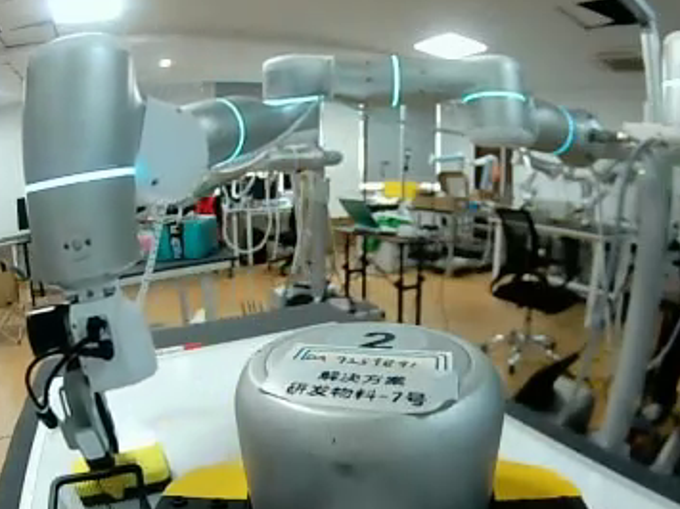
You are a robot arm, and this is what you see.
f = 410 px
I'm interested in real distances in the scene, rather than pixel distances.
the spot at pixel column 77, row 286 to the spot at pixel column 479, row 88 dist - 0.71 meters
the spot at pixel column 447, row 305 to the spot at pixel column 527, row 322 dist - 1.16 meters
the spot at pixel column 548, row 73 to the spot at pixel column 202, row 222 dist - 4.68 meters
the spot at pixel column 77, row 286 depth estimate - 0.26 meters
